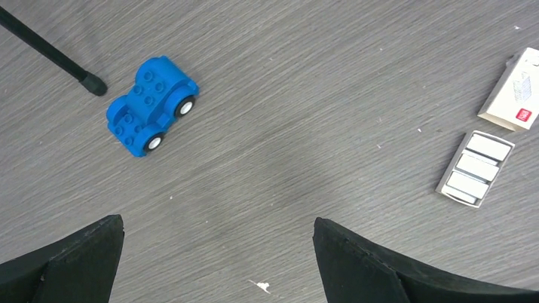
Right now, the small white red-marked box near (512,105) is 10.0 in from the gripper tips.
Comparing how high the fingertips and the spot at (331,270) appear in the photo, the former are higher.
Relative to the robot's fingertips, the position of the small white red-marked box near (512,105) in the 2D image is higher.
